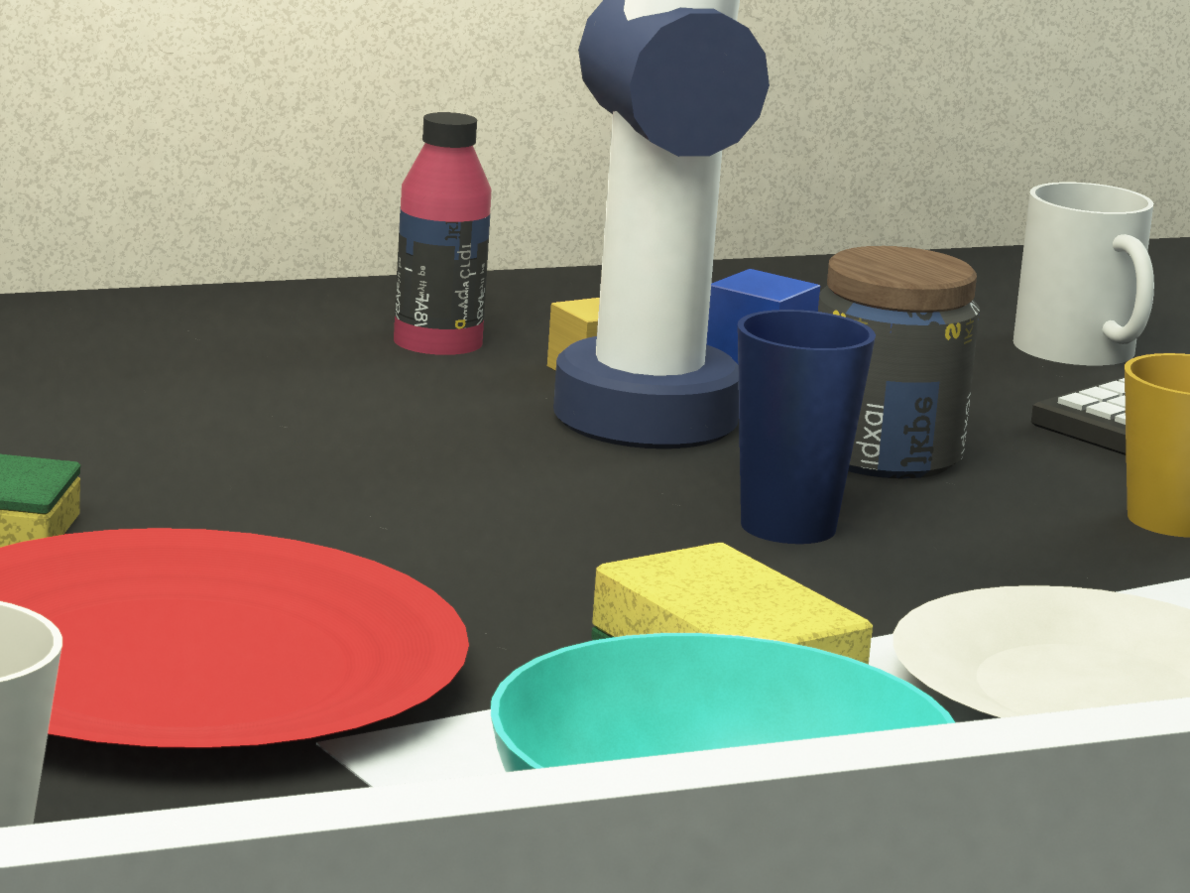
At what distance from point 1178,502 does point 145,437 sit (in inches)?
20.69

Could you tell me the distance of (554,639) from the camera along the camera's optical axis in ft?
4.959

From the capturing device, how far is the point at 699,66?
1.716 meters

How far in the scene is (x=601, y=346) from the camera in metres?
1.792

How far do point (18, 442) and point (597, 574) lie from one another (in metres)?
0.369

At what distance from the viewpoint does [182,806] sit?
1320 millimetres

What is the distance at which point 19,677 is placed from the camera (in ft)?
3.861

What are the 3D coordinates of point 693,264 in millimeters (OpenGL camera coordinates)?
(52, 95, -1766)

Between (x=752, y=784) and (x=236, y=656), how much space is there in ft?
2.132

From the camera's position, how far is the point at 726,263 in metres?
2.131

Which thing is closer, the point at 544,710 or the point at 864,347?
the point at 544,710

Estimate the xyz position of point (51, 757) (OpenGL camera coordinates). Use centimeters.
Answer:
(-21.8, -12.4, -135.5)

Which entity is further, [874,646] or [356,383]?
[356,383]

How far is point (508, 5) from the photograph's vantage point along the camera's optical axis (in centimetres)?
202.7

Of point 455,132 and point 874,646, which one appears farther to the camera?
point 455,132

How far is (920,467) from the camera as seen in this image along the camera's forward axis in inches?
68.89

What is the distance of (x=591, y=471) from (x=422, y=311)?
0.693 ft
